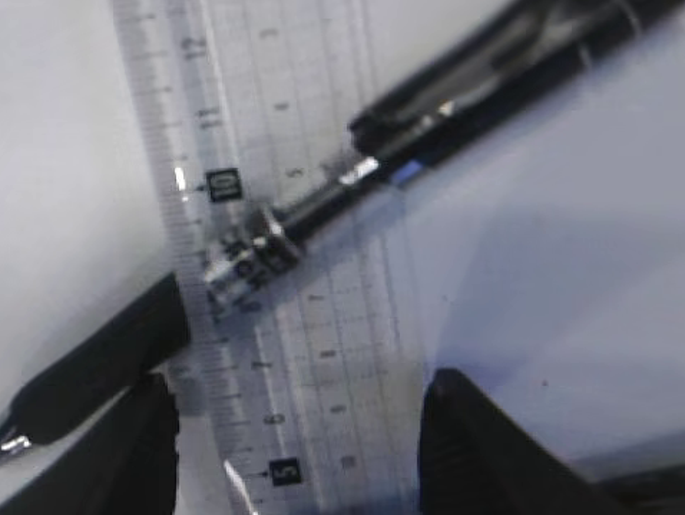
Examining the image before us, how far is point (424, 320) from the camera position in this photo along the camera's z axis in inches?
4.86

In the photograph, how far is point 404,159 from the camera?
0.11m

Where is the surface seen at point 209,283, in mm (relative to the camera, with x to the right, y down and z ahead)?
(-22, 4, 113)

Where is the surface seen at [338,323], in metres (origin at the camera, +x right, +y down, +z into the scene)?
(-0.001, 0.011, 0.121)

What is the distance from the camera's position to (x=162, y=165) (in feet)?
0.37

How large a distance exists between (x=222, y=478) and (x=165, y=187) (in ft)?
0.19

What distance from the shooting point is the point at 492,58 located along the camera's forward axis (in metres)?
0.11

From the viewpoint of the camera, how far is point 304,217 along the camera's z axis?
0.365ft

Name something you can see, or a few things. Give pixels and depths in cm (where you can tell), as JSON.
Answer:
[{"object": "black pen", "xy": [311, 214], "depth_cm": 11.1}, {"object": "clear ruler", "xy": [270, 214]}]

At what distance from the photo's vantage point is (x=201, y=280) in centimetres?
11.3

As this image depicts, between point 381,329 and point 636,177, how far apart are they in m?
0.05

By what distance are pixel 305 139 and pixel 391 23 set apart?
2.3 cm

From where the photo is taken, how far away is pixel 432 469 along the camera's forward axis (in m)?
0.11

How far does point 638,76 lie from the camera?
0.11 m

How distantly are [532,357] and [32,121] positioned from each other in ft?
0.31
